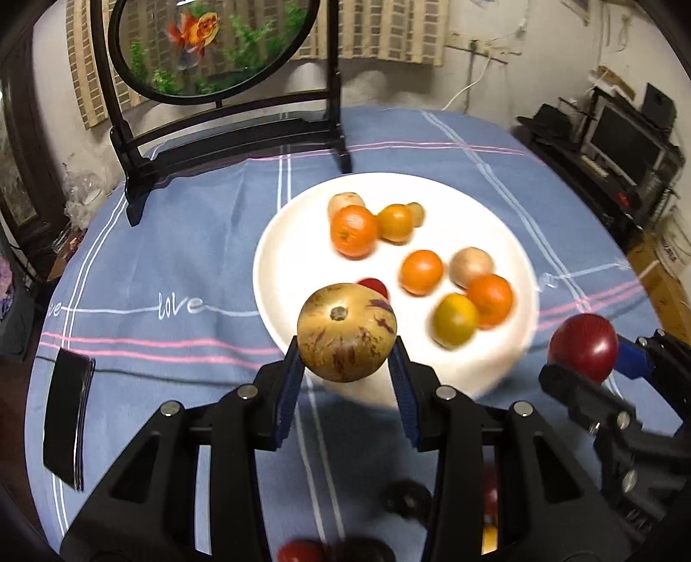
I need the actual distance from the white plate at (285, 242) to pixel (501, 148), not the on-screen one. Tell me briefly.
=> 45.2 cm
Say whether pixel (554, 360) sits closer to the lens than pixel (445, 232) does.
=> Yes.
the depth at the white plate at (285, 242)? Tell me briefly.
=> Depth: 24.3 cm.
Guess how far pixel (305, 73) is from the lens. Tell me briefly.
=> Estimated at 76.5 cm.
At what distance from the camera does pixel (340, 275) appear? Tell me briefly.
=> 24.1 cm.
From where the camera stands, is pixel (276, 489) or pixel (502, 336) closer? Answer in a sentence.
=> Pixel (276, 489) is nearer.
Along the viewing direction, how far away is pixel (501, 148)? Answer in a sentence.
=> I'd say 41.1 cm.
